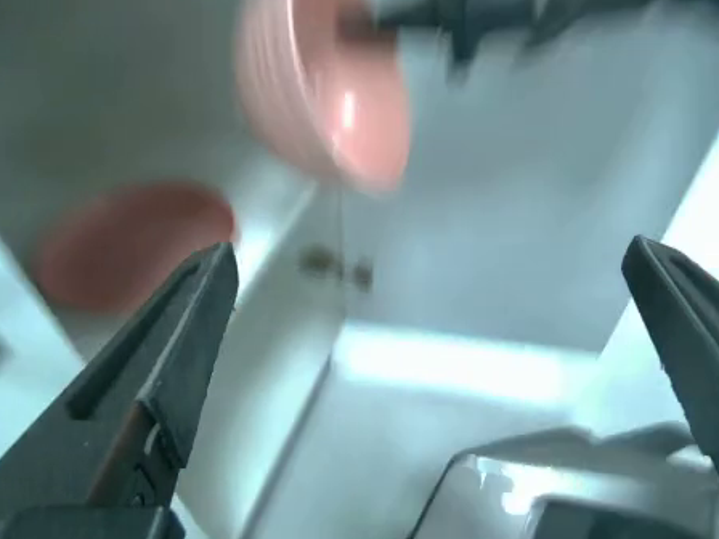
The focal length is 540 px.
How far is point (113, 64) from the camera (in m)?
0.631
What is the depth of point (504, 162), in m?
0.604
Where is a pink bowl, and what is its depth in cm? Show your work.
Location: (124, 241)
Endpoints: (52, 299), (201, 188)
Size in the image = √((201 − 52)² + (299 − 188)²) = 186 px
Real size ≈ 16.1 cm
Distance from the camera = focal length × real size / size in the image = 540 × 16.1 / 186 = 46.7 cm
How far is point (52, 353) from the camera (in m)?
0.275
